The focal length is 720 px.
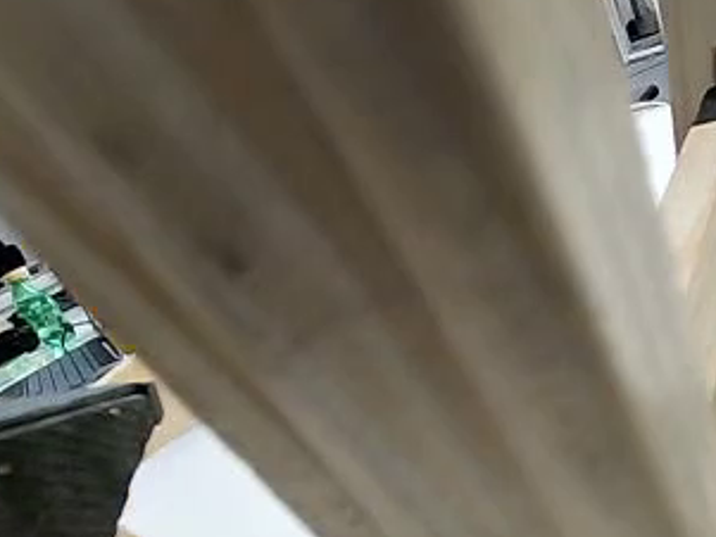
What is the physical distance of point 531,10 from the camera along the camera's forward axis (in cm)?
5.6

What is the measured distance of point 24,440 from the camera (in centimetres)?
7.7

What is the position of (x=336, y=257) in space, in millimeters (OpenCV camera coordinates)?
(-2, -1, 60)

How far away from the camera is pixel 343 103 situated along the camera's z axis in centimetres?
5.4

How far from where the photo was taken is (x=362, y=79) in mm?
53

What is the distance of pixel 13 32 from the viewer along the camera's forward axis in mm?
58

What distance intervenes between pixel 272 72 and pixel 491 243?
0.02 meters

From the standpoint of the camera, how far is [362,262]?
2.33 inches

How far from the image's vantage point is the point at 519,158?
0.05 meters

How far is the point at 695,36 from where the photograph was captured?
171 millimetres

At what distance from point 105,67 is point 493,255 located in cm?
3.1

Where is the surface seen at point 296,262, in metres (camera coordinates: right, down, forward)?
(-0.005, 0.000, 0.061)

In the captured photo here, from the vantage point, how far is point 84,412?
0.09 m

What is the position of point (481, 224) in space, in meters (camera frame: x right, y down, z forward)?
(0.010, -0.003, 0.056)
